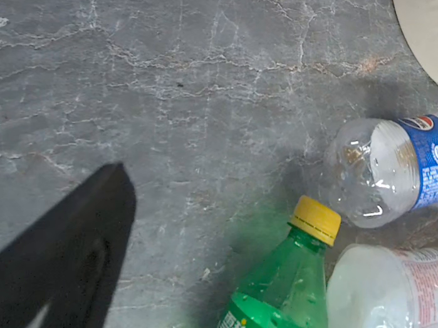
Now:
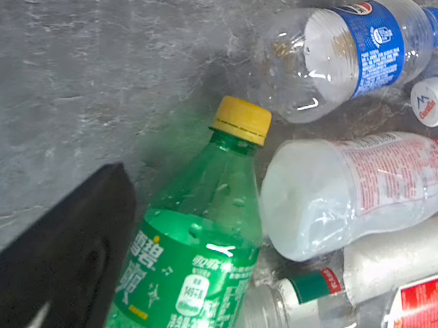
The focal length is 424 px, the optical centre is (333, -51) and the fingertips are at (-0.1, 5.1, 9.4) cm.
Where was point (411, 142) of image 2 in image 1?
out of view
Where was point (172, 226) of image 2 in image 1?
[256, 311]
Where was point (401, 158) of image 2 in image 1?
out of view
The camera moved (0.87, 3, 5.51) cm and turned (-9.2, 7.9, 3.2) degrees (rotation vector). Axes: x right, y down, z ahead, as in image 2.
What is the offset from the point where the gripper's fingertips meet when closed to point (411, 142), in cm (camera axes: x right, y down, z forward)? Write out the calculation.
Same point in image 1: out of view, so can't triangulate
Depth by eye ≈ 29.1 cm
Right of the camera ≈ 5.4 cm
Down from the camera ≈ 12.4 cm
From the fingertips = (right, down, depth) - fingertips = (5.4, 12.4, 29.1) - (-0.1, 5.1, 9.4) = (5.5, 7.3, 19.7) cm
Is that point where the fingertips would close? no
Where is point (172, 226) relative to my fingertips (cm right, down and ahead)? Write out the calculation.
Same point in image 1: (256, 311)
Lens distortion: small
Without the rotation = (256, 311) rotated by (9.2, -7.9, -3.2) degrees = (223, 220)
Disparity in x = 223 - 172 = 51 px
Pixels from centre = 223 - 333 = -110 px
Depth = (focal length × move right - pixels from centre × move ahead) / disparity = (424 × 0.87 - (-110) × 5.51) / 51 = (368.88 - (-606.1)) / 51 = 974.98 / 51 = 19.1 cm
Right of the camera ≈ -7.3 cm
Down from the camera ≈ 11.7 cm
From the fingertips = (right, down, depth) - fingertips = (-7.3, 11.7, 19.1) - (-0.1, 5.1, 9.4) = (-7.2, 6.6, 9.7) cm
Is that point where the fingertips would close? no
